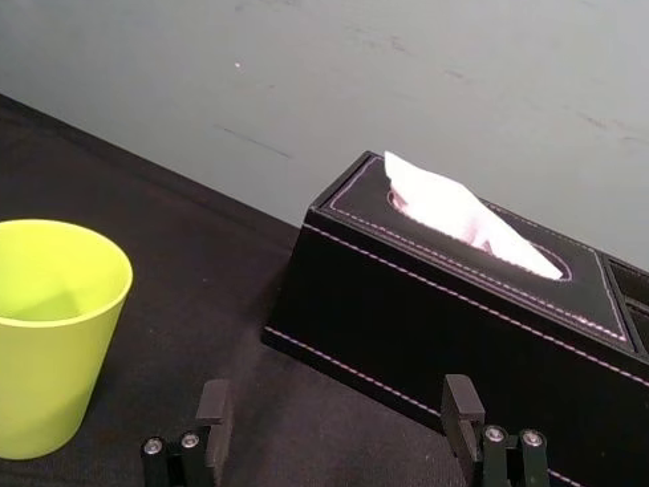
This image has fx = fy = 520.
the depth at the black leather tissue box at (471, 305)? 26.2 cm
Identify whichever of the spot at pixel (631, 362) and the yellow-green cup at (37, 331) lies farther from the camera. the spot at pixel (631, 362)
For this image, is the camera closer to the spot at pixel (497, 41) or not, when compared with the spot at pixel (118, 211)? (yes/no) no
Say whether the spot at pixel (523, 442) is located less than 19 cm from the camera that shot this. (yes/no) yes
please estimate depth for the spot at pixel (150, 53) 70.6 cm
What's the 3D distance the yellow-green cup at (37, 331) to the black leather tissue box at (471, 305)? 19.2 cm
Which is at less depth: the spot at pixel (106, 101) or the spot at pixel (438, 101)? the spot at pixel (438, 101)
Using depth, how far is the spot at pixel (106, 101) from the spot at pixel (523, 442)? 76.4 cm
